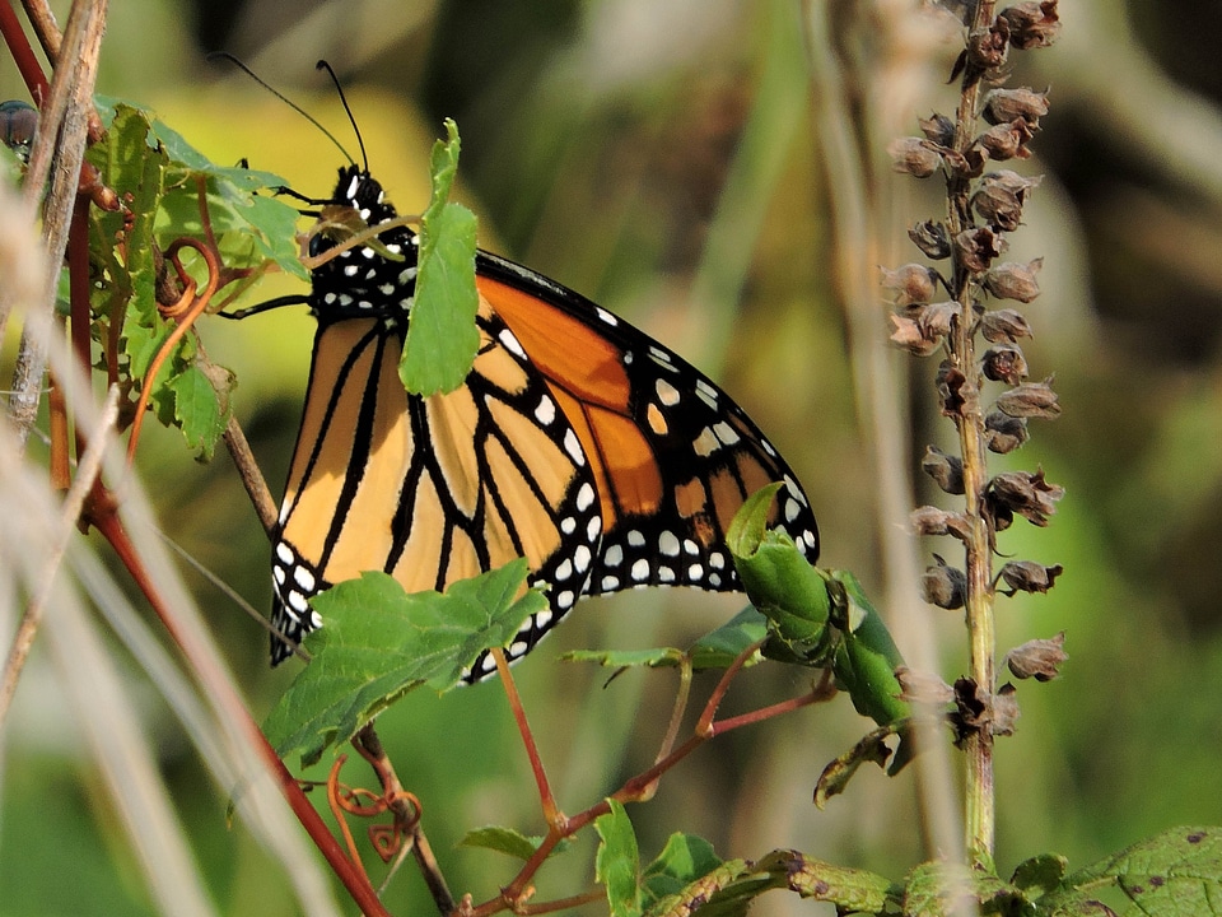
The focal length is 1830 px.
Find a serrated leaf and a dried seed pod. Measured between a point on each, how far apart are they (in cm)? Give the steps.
Serrated leaf: pixel (391, 651), depth ≈ 19.1 cm
Dried seed pod: pixel (1026, 494), depth ≈ 18.1 cm
Difference in the image plane ≈ 6.6 cm
Depth difference = 19.1 - 18.1 = 1.0 cm
Total distance = √(difference in the image plane² + depth difference²) = √(6.6² + 1.0²) = 6.7 cm
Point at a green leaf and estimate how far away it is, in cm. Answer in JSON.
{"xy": [150, 229], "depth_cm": 18.6}
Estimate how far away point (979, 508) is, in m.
0.184
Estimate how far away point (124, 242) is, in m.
0.191
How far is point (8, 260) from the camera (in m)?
0.139
